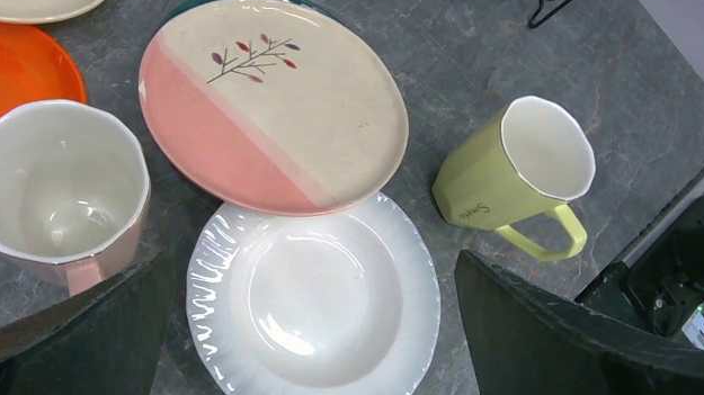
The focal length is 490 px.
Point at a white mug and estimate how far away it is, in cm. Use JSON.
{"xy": [52, 170], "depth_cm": 28.2}
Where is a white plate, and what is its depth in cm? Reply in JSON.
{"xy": [314, 310], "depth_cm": 35.7}
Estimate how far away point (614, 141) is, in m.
0.547
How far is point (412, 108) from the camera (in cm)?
46.5
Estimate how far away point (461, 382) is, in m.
0.386
